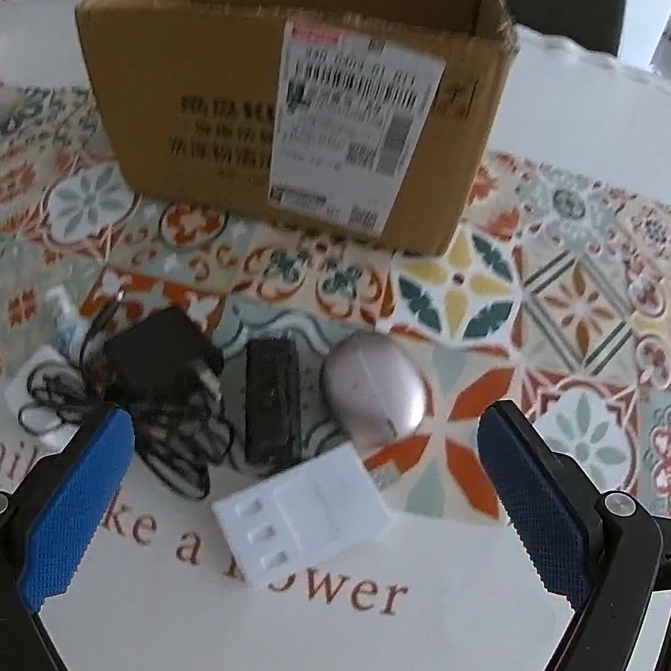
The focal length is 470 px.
Question: Tell me how far it is between the open cardboard box near (291, 89) and the silver mouse near (375, 389).
Answer: 15.3 centimetres

Question: Tell me how far it is between the white plastic tray near (306, 515) and the white charger near (40, 374).
Answer: 15.7 centimetres

Question: Which would the camera see as farther away: the white plastic tray near (306, 515) or the small bottle near (63, 321)?
Answer: The small bottle

Question: is the silver mouse near (375, 389) thinner than 2.4 centimetres across
Answer: No

